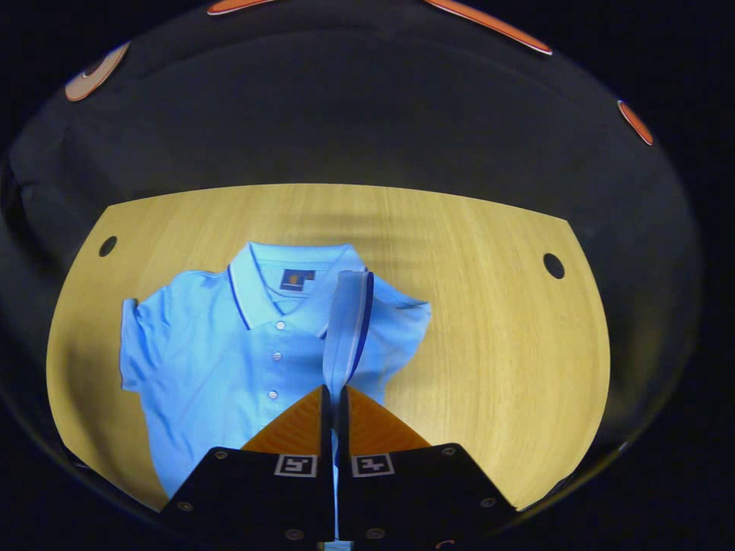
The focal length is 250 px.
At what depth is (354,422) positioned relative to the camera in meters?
0.09

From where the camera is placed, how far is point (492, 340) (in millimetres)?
281

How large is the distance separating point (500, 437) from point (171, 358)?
426mm

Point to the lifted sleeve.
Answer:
[347, 322]

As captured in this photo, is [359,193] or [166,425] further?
[359,193]

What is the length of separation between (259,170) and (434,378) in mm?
426

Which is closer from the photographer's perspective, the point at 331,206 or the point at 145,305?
the point at 145,305

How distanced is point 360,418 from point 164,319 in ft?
0.96

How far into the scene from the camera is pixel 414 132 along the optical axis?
0.914 ft

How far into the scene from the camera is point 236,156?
0.30 meters

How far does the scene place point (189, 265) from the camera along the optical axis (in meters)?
0.28

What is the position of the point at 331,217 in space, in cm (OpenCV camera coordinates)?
(-5.3, -10.0, 36.0)

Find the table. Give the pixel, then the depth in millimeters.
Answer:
(488, 322), 294 millimeters

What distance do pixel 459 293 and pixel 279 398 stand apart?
261mm

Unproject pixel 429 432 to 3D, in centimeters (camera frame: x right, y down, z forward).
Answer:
(7.7, 19.3, 21.2)

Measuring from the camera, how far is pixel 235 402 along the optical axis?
19.9cm

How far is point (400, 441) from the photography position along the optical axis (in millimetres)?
79

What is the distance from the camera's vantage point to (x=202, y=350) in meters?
0.23

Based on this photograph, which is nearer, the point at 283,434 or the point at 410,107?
the point at 283,434

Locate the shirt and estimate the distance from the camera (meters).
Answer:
(220, 360), 0.223 meters
